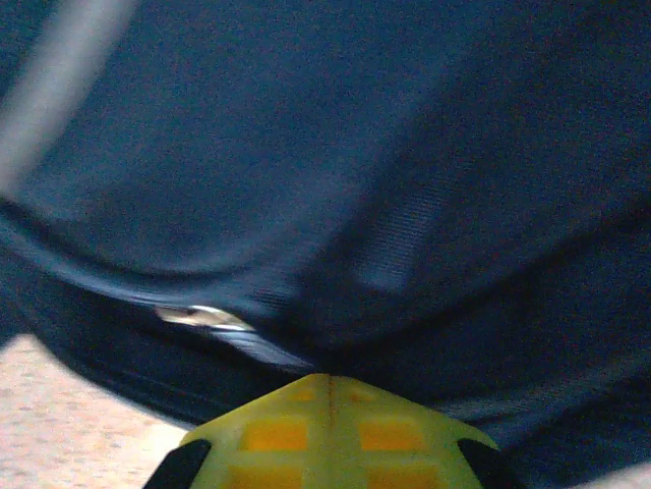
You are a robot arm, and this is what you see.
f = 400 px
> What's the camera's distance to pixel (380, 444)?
Approximately 71 millimeters
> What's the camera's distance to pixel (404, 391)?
Approximately 111 millimeters
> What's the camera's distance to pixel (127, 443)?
Approximately 174 millimeters
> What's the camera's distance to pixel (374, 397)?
Approximately 78 millimeters
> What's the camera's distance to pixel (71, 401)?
Approximately 178 millimeters
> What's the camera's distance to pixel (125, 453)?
Approximately 174 millimeters
